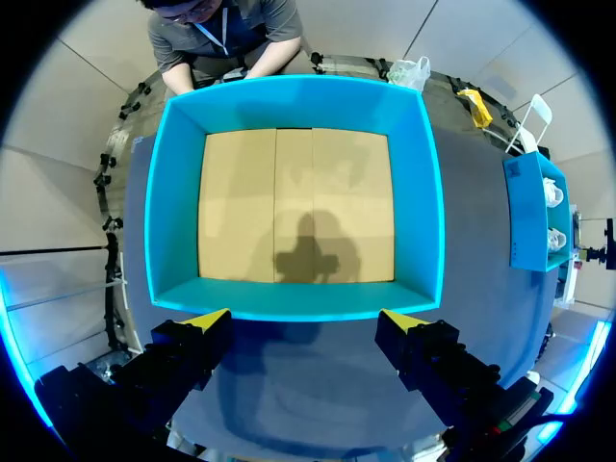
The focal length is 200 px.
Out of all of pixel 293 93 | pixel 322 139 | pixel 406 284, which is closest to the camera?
pixel 293 93

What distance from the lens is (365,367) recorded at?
345 millimetres

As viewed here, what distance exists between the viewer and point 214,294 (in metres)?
0.26

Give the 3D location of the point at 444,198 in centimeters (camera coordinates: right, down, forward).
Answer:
(28.4, -7.6, 34.6)

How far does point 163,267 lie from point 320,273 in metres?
0.25

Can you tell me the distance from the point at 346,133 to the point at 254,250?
0.27 m

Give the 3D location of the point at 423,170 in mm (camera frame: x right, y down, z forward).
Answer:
(157, -87, 232)

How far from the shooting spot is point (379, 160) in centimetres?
33.9

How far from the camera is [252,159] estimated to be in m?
0.34

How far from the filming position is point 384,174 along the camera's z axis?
34.0cm

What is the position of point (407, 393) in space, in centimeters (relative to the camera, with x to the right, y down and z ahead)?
(25.2, 39.1, 34.5)

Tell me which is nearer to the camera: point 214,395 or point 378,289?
point 378,289

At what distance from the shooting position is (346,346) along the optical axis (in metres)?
0.34

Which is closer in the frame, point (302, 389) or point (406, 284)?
point (406, 284)

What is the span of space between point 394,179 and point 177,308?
390 millimetres

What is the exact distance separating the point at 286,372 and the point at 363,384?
17.1 cm

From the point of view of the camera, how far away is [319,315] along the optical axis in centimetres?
20.4

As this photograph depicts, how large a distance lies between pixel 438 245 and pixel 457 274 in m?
0.23

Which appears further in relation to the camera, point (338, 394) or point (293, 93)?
point (338, 394)

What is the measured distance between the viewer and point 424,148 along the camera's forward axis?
0.717 feet

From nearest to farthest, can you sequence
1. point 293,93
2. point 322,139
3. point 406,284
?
point 293,93
point 406,284
point 322,139

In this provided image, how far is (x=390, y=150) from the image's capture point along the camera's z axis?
0.33 meters

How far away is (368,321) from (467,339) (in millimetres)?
315
